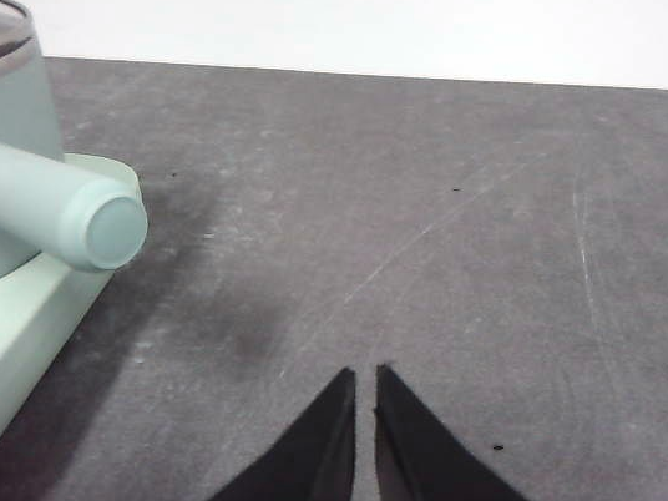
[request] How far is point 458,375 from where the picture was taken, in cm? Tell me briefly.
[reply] The photo places point 458,375 at a depth of 27.9 cm.
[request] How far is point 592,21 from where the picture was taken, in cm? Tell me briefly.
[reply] The photo places point 592,21 at a depth of 63.1 cm.
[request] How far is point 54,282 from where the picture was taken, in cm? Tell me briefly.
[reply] The photo places point 54,282 at a depth of 24.9 cm.
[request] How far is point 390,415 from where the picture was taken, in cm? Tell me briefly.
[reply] The photo places point 390,415 at a depth of 9.7 cm.
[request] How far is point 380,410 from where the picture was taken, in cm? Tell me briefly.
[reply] The photo places point 380,410 at a depth of 10.2 cm.
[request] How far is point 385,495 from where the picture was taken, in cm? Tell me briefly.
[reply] The photo places point 385,495 at a depth of 11.0 cm.
